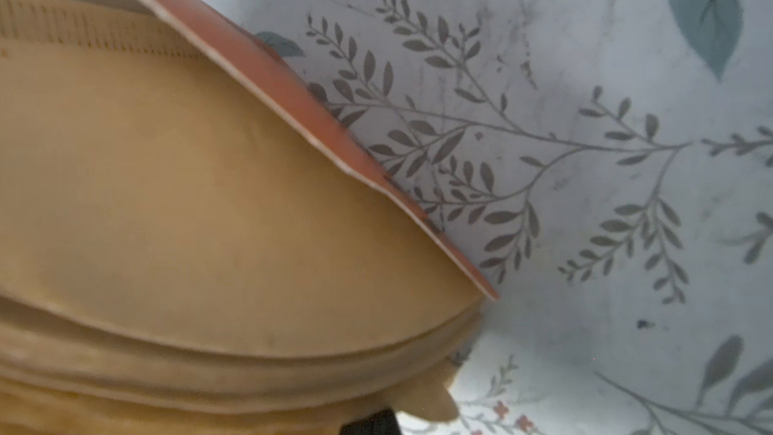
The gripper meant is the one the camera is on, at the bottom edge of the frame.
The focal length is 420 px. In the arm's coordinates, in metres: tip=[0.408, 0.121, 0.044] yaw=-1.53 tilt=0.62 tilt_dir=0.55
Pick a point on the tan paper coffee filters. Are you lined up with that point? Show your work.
Tan paper coffee filters: pixel (122, 190)
Where the gripper would land if lowered straight down: (404, 377)
Error right in the image ≈ -0.030 m
Error up in the image ≈ 0.050 m
Image right, in the arm's axes = (cos(yaw), sin(yaw)) = (cos(-1.53), sin(-1.53)) = (0.041, -0.999)
Image up, in the arm's axes = (-sin(yaw), cos(yaw)) = (0.999, 0.041)
Move = error right * image right + error up * image up = -0.030 * (0.041, -0.999) + 0.050 * (0.999, 0.041) = (0.049, 0.032) m
New position = tip + move = (0.408, 0.121) + (0.049, 0.032) = (0.457, 0.153) m
Distance to move = sqrt(0.049^2 + 0.032^2) = 0.059 m
Lined up (within 0.02 m)? 0.059 >= 0.02, so no
